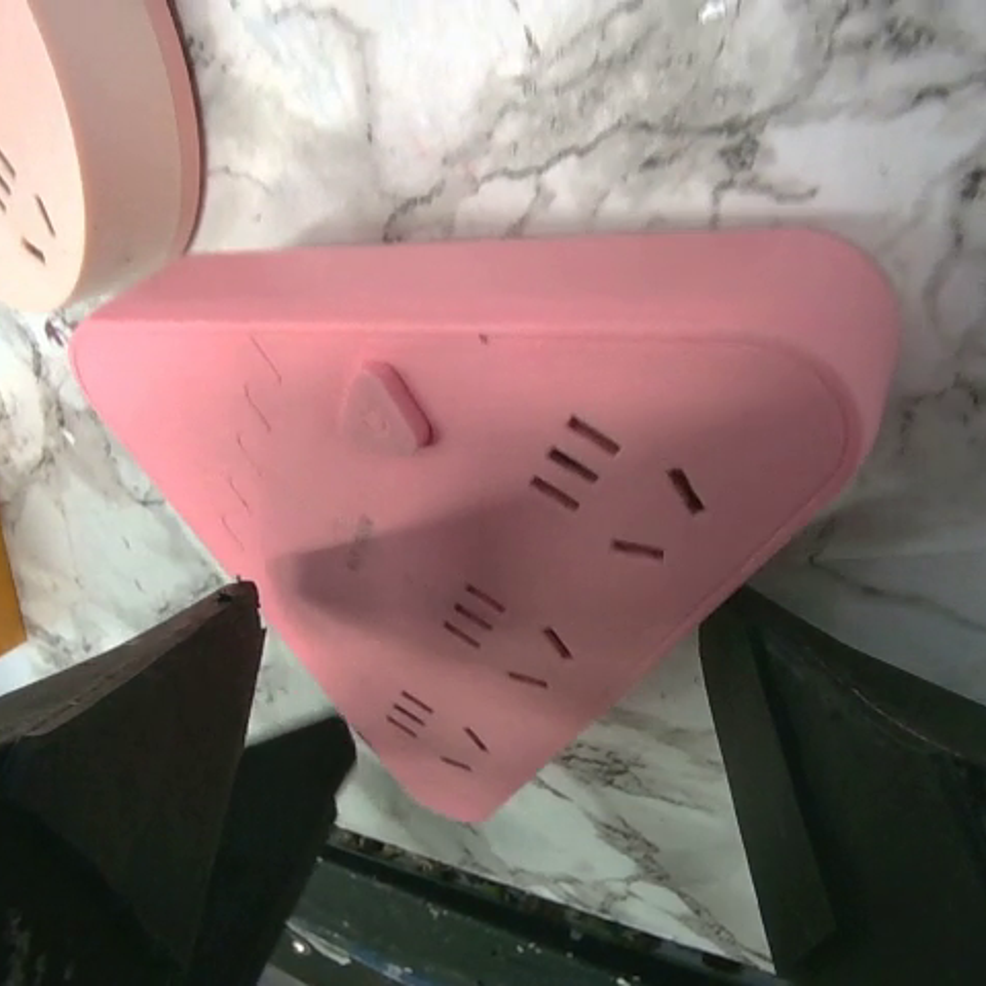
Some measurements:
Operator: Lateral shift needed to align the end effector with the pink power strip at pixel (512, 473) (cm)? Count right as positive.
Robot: 0.5
